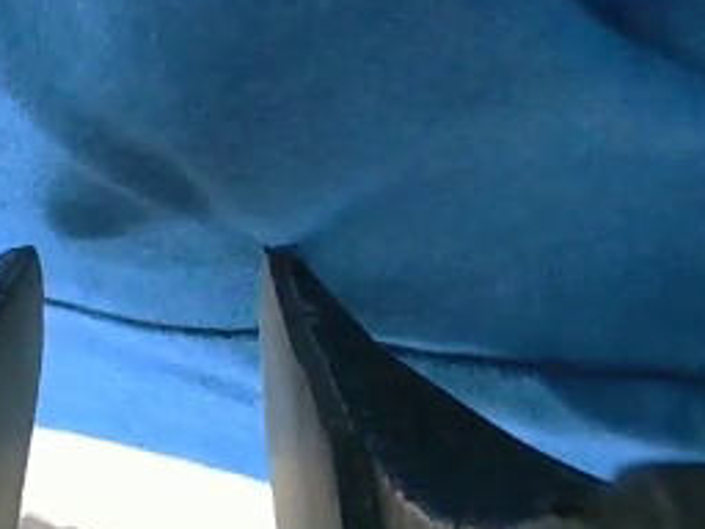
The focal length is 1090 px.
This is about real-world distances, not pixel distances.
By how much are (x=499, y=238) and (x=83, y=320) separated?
0.08 m

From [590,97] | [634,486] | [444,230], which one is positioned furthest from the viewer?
[444,230]

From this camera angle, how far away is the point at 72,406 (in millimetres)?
207

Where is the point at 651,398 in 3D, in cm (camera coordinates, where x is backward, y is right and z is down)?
(-12.7, 3.2, 1.4)

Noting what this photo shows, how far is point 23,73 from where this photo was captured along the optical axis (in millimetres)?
106

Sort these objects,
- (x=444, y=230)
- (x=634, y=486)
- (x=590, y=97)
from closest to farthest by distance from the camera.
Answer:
(x=634, y=486), (x=590, y=97), (x=444, y=230)

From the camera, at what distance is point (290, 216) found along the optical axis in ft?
0.39

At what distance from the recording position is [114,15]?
9.6 centimetres

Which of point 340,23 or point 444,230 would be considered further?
point 444,230

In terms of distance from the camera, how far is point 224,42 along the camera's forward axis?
0.314 feet

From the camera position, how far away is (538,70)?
8.9cm

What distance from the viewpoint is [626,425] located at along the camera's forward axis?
0.13 meters

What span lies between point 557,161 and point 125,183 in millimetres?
50

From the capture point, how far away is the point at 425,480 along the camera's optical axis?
2.99 inches

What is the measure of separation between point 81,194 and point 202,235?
0.02m

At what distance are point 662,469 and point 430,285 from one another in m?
0.09

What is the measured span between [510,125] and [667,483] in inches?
2.48

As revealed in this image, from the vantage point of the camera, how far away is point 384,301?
0.13m

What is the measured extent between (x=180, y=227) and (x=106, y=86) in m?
0.03

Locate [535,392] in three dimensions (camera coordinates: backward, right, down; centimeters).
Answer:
(-13.3, 2.1, 1.4)

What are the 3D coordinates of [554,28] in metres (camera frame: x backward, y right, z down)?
(-0.085, 0.015, -0.018)

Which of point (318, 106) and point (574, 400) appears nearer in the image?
point (318, 106)

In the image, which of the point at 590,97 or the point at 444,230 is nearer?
the point at 590,97
